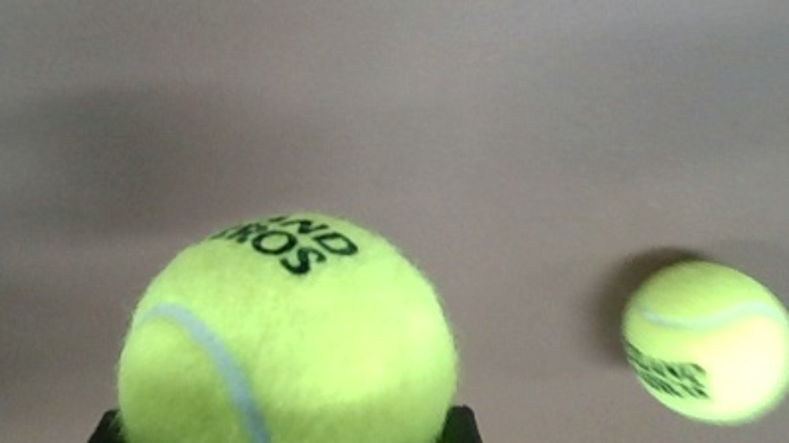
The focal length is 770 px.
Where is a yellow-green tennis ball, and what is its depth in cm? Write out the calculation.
Location: (710, 337)
Endpoints: (676, 410), (743, 276)
Span in the image = √((743 − 676)² + (410 − 276)²) = 150 px
Actual span ≈ 6.4 cm
Depth = focal length × actual span ÷ span in the image = 770 × 6.4 ÷ 150 = 32.9 cm
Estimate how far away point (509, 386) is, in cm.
38.1
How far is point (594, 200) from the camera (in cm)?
34.1
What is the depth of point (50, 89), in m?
0.312
